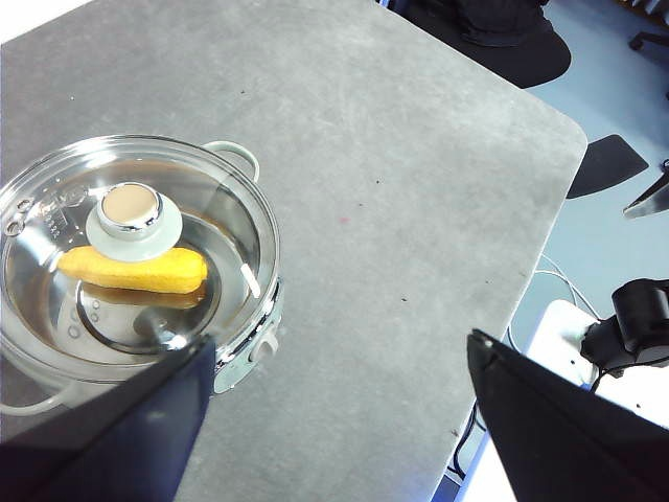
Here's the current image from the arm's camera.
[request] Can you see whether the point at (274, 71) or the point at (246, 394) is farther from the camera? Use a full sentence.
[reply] Depth comparison of the point at (274, 71) and the point at (246, 394): the farther is the point at (274, 71).
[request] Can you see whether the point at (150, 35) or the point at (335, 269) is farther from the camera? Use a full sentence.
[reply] Depth comparison of the point at (150, 35) and the point at (335, 269): the farther is the point at (150, 35).
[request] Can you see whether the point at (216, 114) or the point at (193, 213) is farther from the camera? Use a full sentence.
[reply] Depth comparison of the point at (216, 114) and the point at (193, 213): the farther is the point at (216, 114).
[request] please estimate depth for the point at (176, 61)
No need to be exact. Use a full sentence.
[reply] Along the camera's viewing axis, the point at (176, 61) is 71 cm out.
